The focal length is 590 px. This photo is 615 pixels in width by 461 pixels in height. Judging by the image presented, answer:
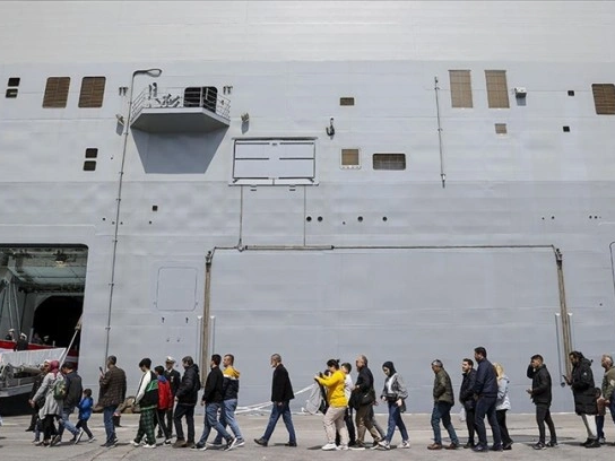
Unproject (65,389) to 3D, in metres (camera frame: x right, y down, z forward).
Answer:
(-3.56, 2.34, 8.96)

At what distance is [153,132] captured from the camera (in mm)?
14519

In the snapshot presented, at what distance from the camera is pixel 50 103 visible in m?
15.0

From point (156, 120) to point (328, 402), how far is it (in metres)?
8.57

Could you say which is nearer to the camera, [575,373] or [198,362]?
[575,373]

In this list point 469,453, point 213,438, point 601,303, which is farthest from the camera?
point 601,303

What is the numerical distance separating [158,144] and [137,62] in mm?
2346

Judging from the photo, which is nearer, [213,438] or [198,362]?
[213,438]

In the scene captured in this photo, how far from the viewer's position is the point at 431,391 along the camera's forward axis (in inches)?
492

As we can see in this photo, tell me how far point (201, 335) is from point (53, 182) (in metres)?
5.14

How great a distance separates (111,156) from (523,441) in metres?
10.9

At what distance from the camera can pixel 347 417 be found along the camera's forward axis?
28.4 ft

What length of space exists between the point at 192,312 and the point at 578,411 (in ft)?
26.9

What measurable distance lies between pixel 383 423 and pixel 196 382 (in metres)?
4.88

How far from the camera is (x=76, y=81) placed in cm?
1516

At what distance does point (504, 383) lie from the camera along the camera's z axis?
807 centimetres

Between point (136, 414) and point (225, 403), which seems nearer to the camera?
point (225, 403)

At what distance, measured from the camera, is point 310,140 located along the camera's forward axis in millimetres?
14224

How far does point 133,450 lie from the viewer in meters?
8.24

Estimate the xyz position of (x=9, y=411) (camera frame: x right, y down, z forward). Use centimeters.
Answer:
(-672, 411, 1386)

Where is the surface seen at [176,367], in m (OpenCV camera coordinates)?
(-2.83, 2.99, 13.11)

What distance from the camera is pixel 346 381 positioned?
828cm

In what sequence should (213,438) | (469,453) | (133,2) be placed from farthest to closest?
(133,2), (213,438), (469,453)
